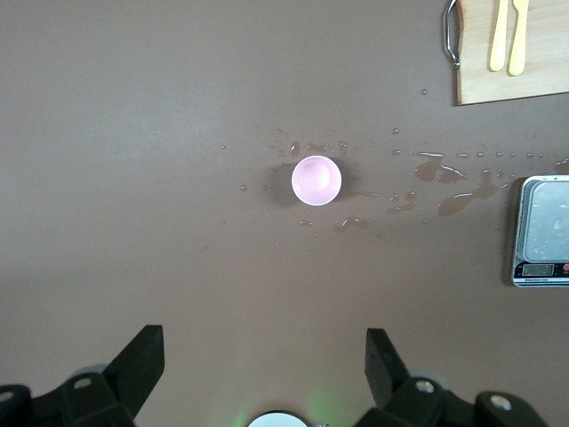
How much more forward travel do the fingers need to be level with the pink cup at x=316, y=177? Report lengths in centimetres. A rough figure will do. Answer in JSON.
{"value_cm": 42}
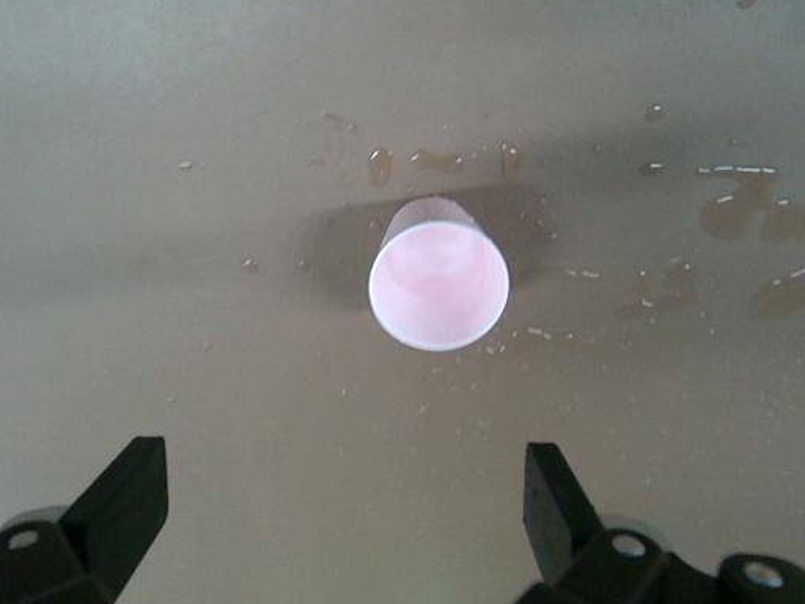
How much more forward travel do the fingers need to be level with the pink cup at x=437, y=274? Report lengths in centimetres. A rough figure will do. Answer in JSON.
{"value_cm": 25}
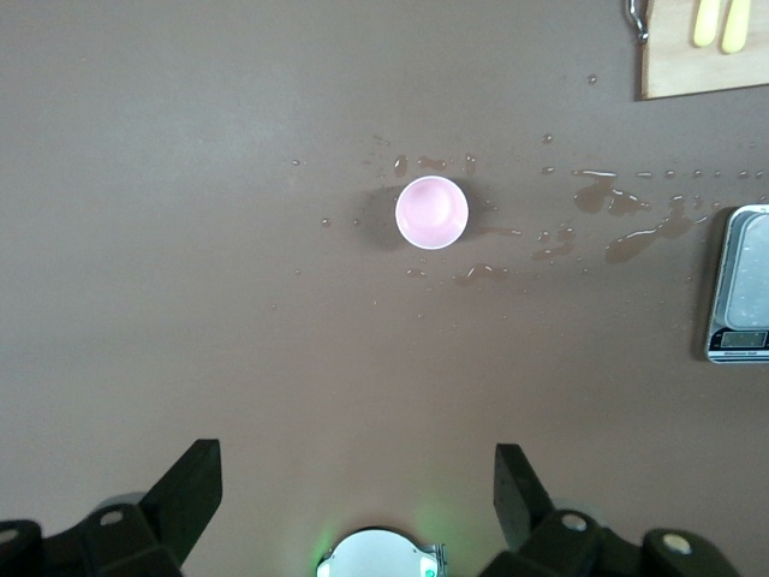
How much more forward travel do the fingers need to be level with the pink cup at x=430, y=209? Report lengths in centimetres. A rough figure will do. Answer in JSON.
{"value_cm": 39}
